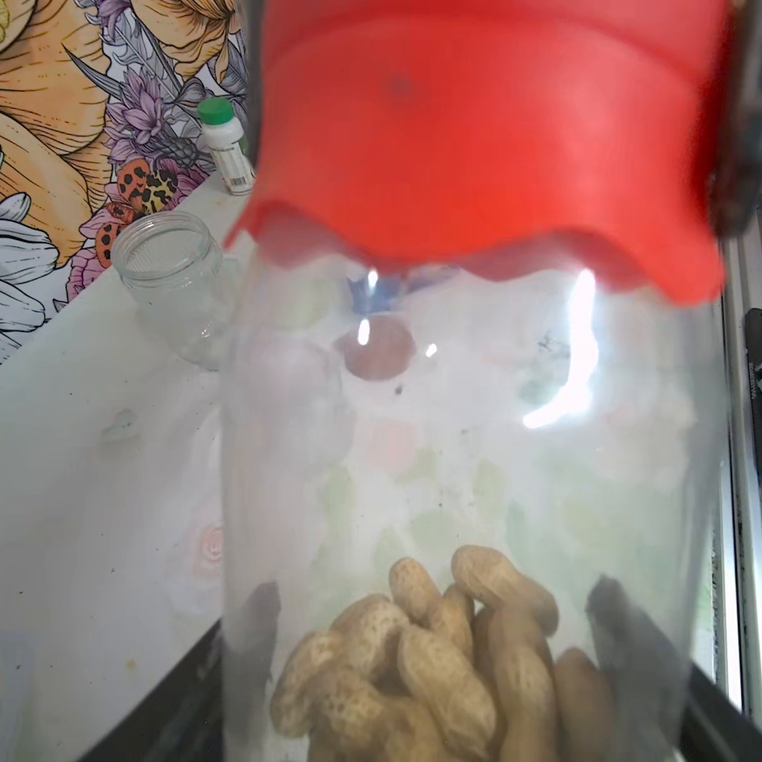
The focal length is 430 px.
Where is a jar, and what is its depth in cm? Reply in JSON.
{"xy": [174, 271], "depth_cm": 33.7}
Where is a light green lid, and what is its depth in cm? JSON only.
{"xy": [216, 112], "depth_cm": 54.8}
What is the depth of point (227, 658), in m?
0.075
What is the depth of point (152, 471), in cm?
38.8
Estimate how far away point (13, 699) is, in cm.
29.4
